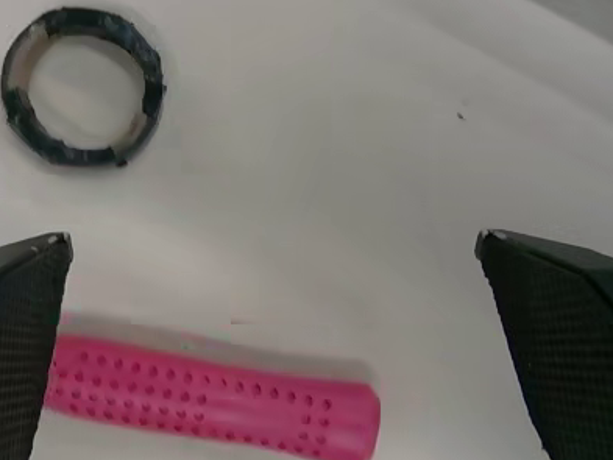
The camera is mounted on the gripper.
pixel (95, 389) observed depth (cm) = 15.7
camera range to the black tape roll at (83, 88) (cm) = 16.2
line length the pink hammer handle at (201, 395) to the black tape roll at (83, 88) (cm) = 9.0
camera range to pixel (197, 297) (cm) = 17.1
